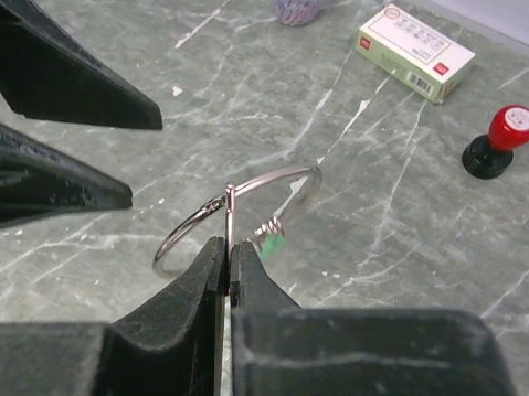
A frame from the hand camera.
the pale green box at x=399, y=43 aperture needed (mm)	62
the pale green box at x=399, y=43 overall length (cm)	11.6
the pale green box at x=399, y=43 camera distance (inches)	17.8
